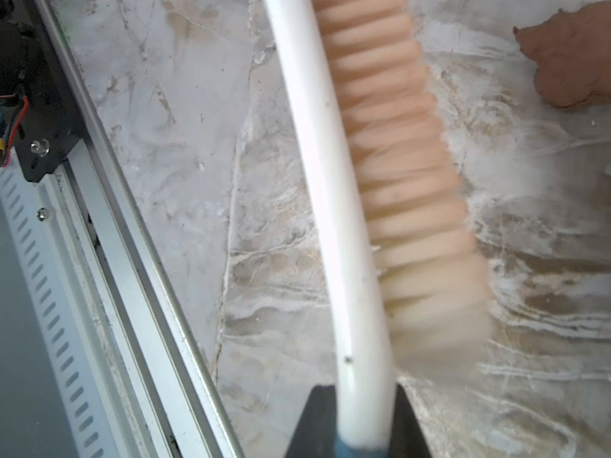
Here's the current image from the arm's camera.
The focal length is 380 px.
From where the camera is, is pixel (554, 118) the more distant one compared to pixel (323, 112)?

yes

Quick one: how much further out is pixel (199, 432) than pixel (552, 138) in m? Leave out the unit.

0.105

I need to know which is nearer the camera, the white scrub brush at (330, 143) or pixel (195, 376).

white scrub brush at (330, 143)

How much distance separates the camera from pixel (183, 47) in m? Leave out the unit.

0.277

